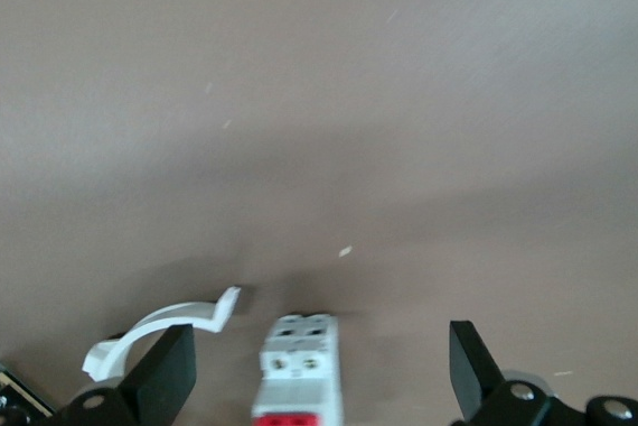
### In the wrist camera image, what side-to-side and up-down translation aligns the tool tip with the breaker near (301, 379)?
0.6in left, 2.3in down.

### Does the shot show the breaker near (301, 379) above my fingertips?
No.

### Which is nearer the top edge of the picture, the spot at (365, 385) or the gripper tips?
The gripper tips.

